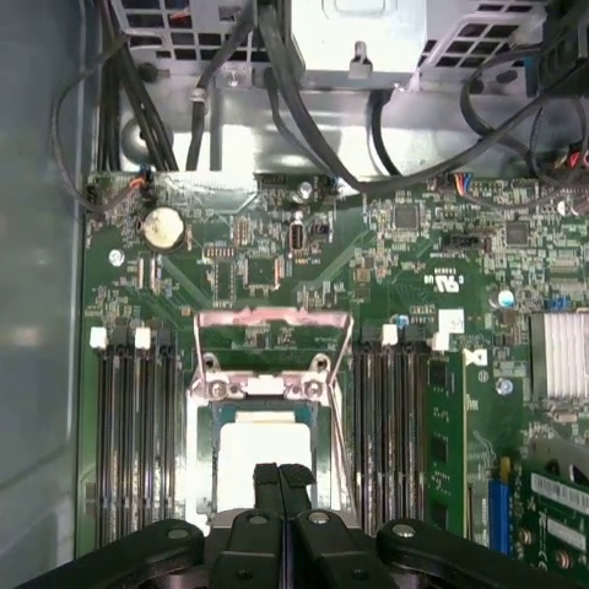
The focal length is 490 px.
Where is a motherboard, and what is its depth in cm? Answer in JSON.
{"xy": [388, 342], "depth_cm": 22.8}
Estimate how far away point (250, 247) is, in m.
0.245
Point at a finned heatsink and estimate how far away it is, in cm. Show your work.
Position in the image: (581, 350)
Edges: (580, 313), (583, 399)
Span in pixels = √((583 - 580)² + (399 - 313)²) = 86 px
Physical span ≈ 4.2 cm
Distance = focal length · physical span / span in pixels = 490 · 4.2 / 86 = 23.9 cm
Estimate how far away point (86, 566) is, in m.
0.093
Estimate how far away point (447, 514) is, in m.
0.215
